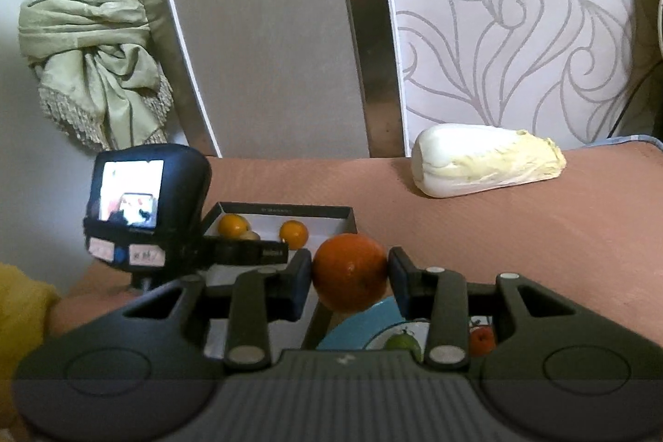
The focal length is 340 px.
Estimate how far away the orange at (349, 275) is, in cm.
14.0
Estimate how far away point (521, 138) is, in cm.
36.8
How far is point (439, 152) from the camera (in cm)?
36.3
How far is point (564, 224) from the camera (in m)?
0.322
